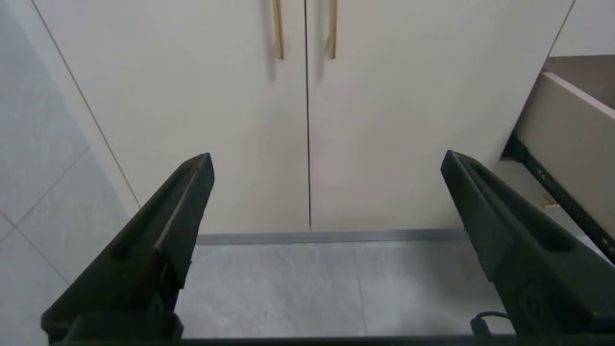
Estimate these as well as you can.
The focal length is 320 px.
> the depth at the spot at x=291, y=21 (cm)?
48.2 cm
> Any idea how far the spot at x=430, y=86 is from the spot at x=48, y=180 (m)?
0.684 m
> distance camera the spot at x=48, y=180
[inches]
21.1 in
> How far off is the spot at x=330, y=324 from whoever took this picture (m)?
0.736 m
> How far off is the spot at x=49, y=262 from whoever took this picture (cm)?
54.3 cm
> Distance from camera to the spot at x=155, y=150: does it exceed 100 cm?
No
